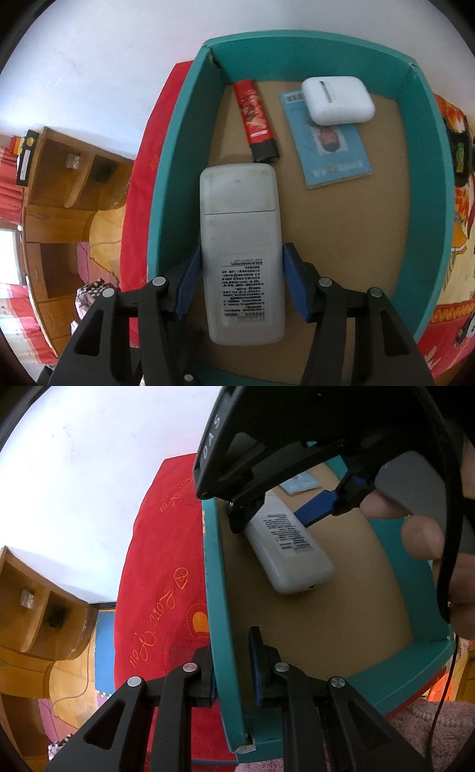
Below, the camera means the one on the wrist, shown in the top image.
[request] Measure how far the blue card located at (338, 155) and the white remote control located at (239, 237) are from each other. Measure in centimeters. Round it. Use a full sentence.
[reply] The blue card located at (338, 155) and the white remote control located at (239, 237) sit about 9 cm from each other.
[request] Measure how far the white earbud case located at (338, 99) and the teal box located at (175, 166) are from each other. Measure in centimeters. Round it. Use a full sentence.
[reply] The white earbud case located at (338, 99) and the teal box located at (175, 166) sit about 12 cm from each other.
[request] Could you tell me whether the white remote control located at (239, 237) would fit into a gap 3 cm wide? Write 1 for yes and 0 for no.
[reply] 0
[request] How far into the scene is the teal box located at (175, 166), counting from the camera? Measure in centimeters. Round it. Use a full sentence.
[reply] Seen from the camera, the teal box located at (175, 166) lies at a depth of 11 cm.
[request] Pick the nearer of the white earbud case located at (338, 99) and the red lighter located at (255, 118). Use a full sentence.
[reply] The white earbud case located at (338, 99) and the red lighter located at (255, 118) differ in depth, and the closer of them is the white earbud case.
